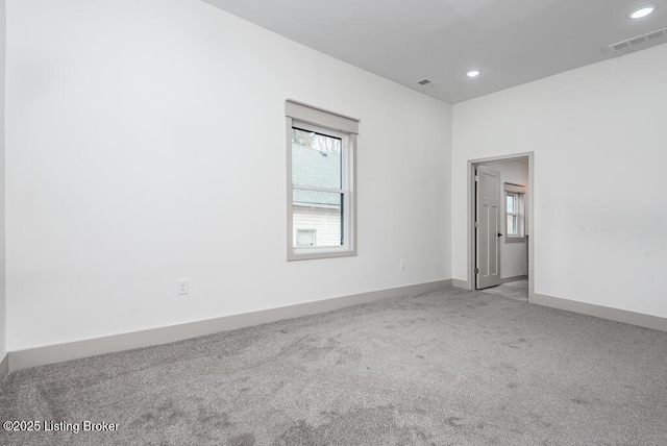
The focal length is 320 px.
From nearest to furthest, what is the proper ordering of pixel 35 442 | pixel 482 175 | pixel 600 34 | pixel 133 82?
pixel 35 442
pixel 133 82
pixel 600 34
pixel 482 175

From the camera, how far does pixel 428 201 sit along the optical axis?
4.83 meters

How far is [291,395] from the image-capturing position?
6.12ft

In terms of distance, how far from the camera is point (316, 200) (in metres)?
3.75

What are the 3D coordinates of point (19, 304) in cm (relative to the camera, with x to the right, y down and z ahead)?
(-208, 54, 213)

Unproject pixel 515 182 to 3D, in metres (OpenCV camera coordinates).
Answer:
(3.41, -0.75, 6.05)

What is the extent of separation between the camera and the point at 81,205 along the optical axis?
2.31 m

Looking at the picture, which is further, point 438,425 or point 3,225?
point 3,225

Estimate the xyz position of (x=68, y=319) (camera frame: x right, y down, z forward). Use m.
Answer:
(-1.87, 0.68, 2.27)

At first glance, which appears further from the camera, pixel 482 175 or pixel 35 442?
pixel 482 175

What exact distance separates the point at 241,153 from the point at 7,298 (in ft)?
6.35

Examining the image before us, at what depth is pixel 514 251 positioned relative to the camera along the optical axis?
19.6 ft

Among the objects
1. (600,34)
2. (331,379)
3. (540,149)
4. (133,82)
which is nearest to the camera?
(331,379)

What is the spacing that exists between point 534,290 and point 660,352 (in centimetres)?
157

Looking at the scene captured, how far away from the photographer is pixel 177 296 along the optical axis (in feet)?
8.87

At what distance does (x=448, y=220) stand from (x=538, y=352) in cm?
280

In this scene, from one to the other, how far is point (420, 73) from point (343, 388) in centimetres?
373

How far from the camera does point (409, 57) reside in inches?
145

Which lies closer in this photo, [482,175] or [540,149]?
[540,149]

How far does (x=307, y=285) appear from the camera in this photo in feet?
11.5

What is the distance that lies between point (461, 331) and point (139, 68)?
3.57m

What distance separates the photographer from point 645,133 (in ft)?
11.1

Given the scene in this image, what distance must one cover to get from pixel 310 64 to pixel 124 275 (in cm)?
273
